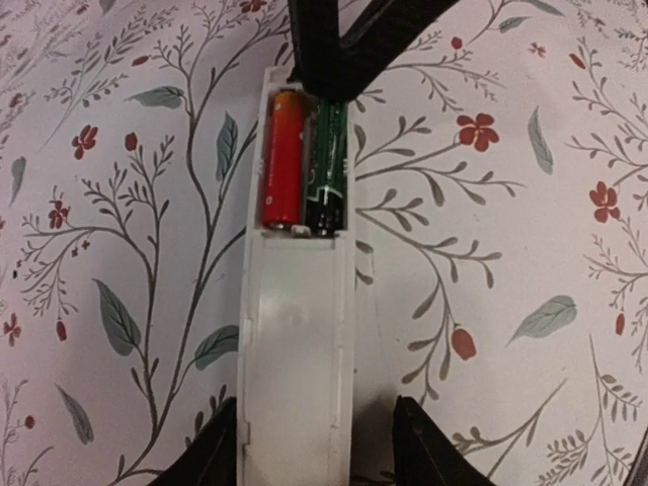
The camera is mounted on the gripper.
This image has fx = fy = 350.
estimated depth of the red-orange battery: 3.6 in
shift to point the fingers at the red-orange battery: left: 0.4 in, up: 2.4 in
